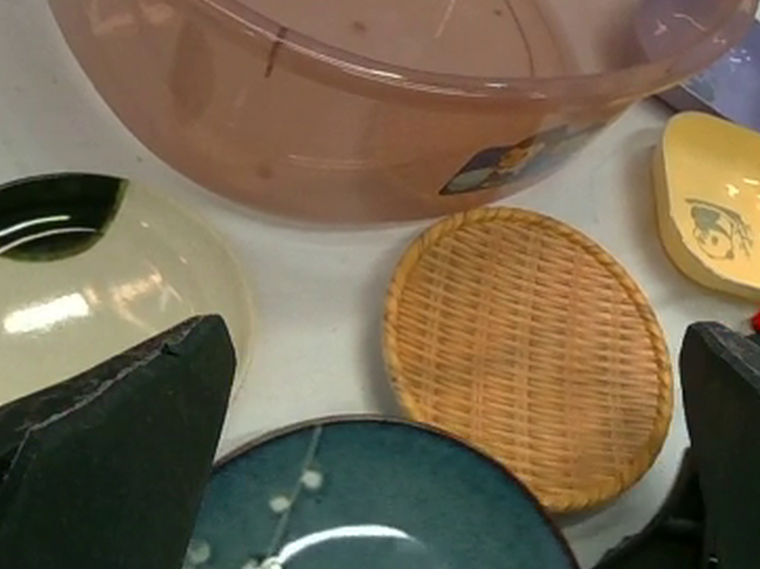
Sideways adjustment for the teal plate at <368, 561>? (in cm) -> Estimate: 4.6 centimetres to the left.
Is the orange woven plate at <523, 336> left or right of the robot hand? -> My answer: right.
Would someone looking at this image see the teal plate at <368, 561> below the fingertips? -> Yes.
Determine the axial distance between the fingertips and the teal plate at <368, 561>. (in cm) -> 4.2 centimetres more.
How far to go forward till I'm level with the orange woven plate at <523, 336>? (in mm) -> Roughly 177 millimetres ahead of the tips.
